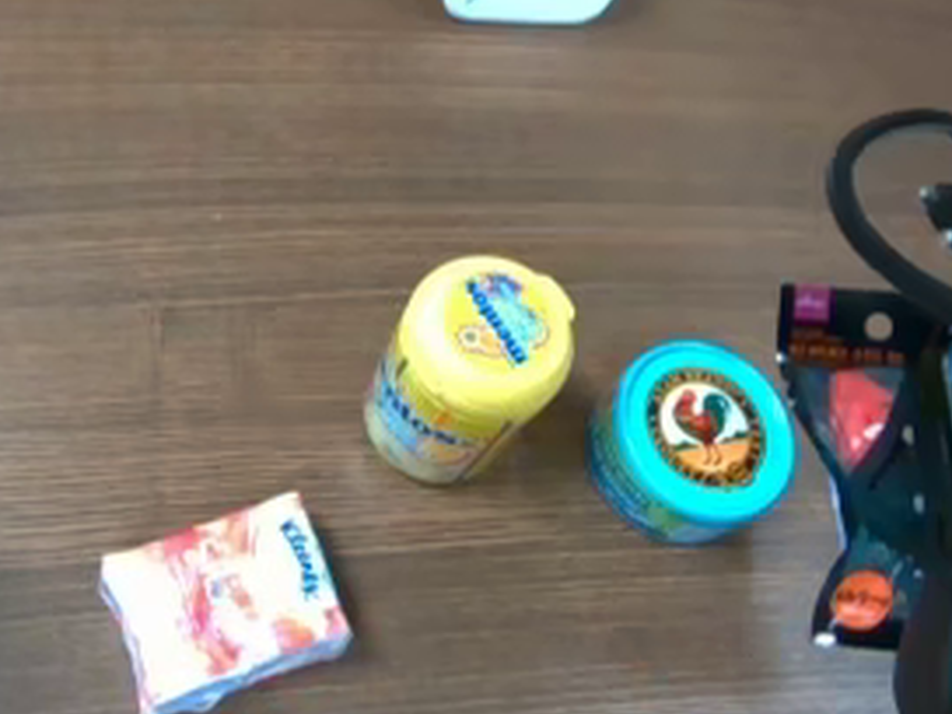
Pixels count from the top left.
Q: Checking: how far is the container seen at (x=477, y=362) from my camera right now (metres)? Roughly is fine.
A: 0.36 metres
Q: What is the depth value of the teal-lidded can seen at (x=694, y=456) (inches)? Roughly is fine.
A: 17 inches
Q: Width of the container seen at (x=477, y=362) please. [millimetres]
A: 52 millimetres
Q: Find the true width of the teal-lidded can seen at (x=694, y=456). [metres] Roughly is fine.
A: 0.07 metres
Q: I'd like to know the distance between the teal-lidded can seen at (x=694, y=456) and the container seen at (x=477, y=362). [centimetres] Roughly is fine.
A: 11 centimetres
